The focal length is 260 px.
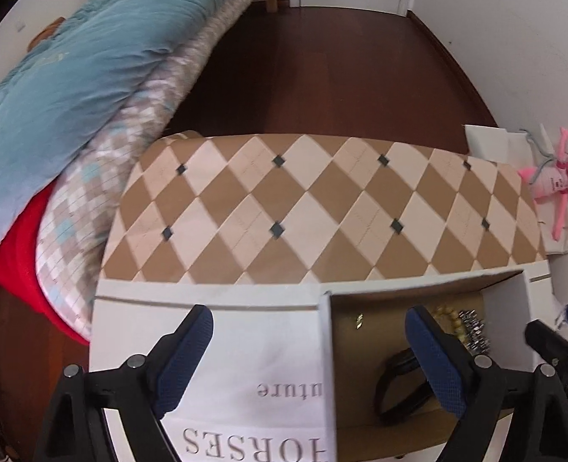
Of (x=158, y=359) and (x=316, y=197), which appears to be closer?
(x=158, y=359)

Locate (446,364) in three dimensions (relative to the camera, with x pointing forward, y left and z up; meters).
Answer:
(0.065, -0.053, -0.045)

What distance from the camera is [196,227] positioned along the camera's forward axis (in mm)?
267

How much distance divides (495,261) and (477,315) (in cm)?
7.1

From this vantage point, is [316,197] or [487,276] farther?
[316,197]

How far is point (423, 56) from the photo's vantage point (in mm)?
1142

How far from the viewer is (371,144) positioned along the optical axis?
0.960 feet

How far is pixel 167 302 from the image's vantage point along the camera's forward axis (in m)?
0.24

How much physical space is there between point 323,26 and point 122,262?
1.79 metres

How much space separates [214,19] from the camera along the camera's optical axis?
537 mm

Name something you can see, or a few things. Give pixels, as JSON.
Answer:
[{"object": "dark bangle", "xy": [400, 387]}]

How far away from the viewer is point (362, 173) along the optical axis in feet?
0.91

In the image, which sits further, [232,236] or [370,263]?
[232,236]

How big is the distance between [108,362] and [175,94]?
1.492 feet

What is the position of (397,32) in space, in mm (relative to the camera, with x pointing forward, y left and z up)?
(1277, -742, 1386)

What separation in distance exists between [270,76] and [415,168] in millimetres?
1058

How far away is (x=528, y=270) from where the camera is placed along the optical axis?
211mm

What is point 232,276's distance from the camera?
0.24 metres
